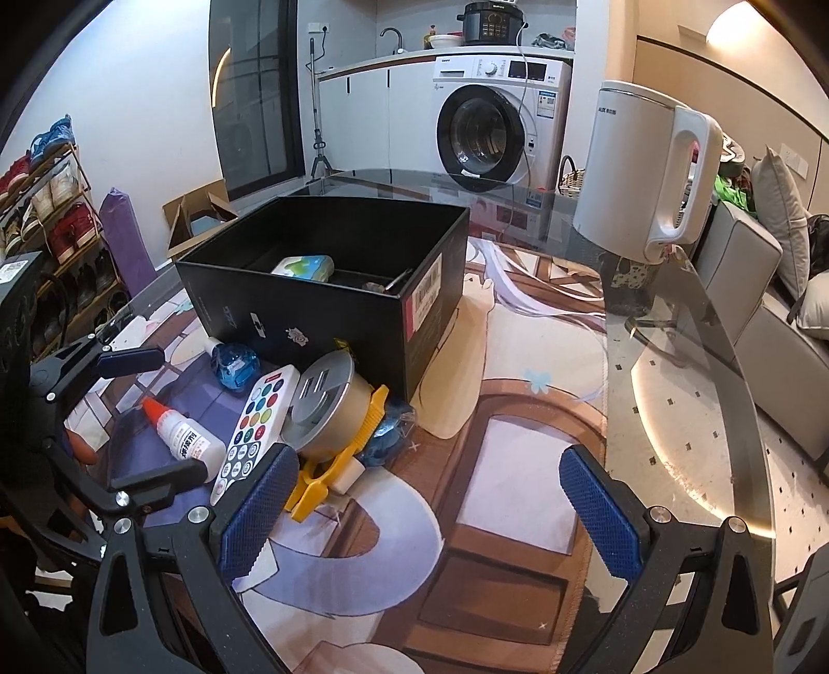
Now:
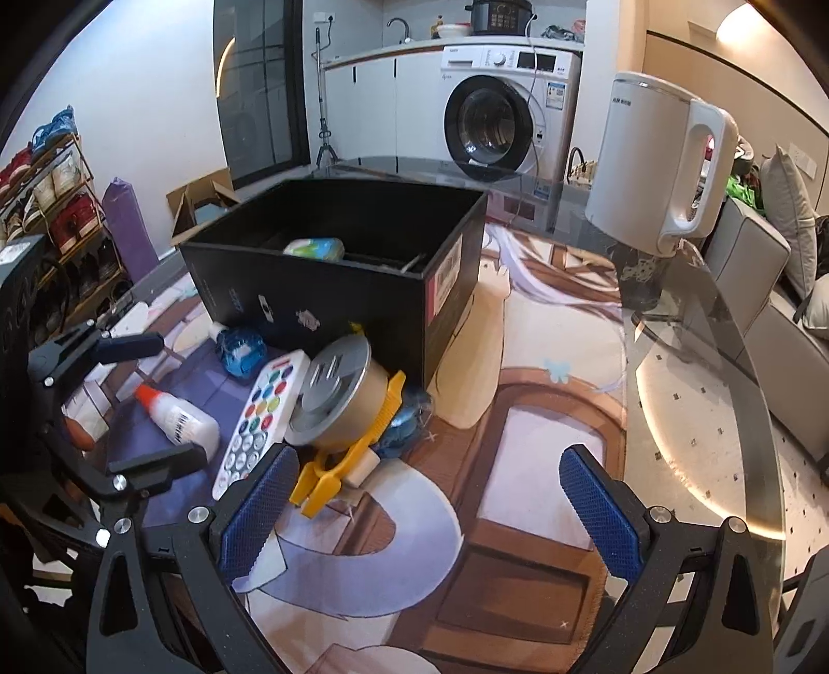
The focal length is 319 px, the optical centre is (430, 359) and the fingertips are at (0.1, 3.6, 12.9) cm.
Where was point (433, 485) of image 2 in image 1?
[415, 492]
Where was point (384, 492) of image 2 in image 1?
[368, 498]
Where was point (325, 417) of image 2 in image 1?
[312, 428]
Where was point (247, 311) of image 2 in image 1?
[241, 328]
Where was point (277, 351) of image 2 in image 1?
[269, 365]
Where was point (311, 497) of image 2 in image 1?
[300, 503]
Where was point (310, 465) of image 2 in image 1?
[300, 473]
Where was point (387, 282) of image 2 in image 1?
[368, 301]
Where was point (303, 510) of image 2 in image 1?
[294, 515]
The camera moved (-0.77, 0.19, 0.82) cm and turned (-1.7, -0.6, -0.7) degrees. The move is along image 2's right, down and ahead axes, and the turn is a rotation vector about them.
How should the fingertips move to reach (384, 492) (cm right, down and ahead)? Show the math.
In image 1: (368, 498)
Lens distortion: too large to triangulate
Depth by eye ≈ 13.3 cm
Right of the camera ≈ -2.1 cm
Down from the camera ≈ 6.0 cm
Offset = (right, down, depth) - fingertips = (-2.1, 6.0, 13.3) - (0.1, 3.6, 12.9) = (-2.2, 2.4, 0.4) cm
Between the fingers? no
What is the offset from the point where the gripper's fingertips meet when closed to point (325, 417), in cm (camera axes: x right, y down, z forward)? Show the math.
In image 1: (312, 428)
Lens distortion: small
With the camera's turn undone = (312, 428) rotated by (1.7, 0.6, 0.7) degrees = (316, 417)
Shift in x = 316 - 325 = -9 px, too small to triangulate
Depth by eye ≈ 12.2 cm
Right of the camera ≈ -4.2 cm
Down from the camera ≈ 2.3 cm
Offset = (right, down, depth) - fingertips = (-4.2, 2.3, 12.2) - (0.1, 3.6, 12.9) = (-4.3, -1.3, -0.7) cm
Between the fingers? maybe
